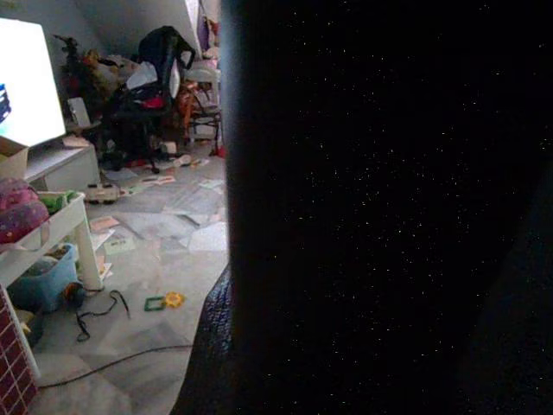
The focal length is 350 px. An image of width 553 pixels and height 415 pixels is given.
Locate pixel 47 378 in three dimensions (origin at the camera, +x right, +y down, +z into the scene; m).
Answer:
(-0.631, 0.478, 0.974)

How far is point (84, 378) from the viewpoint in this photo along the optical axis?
97.2cm

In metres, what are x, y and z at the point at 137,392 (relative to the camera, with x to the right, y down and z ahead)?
(-0.368, 0.499, 0.937)

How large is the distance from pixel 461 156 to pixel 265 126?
0.093 feet

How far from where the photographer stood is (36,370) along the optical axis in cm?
95.4

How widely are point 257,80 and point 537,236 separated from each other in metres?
0.049

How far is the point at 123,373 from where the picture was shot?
0.988 meters

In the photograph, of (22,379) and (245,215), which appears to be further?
(22,379)

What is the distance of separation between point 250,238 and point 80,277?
4.880ft

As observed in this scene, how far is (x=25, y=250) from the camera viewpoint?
915mm

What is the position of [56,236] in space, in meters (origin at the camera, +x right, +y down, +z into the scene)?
(-0.657, 0.095, 1.052)

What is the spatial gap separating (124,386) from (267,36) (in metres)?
1.117

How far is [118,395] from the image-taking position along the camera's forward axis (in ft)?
3.045

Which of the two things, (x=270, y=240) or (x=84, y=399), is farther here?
(x=84, y=399)

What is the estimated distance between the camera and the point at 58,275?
1.219m

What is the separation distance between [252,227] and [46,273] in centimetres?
134.2

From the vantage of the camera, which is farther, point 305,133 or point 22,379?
point 22,379

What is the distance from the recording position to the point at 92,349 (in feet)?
3.489

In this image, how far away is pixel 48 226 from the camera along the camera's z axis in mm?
1011

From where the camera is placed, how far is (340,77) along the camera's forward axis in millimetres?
48
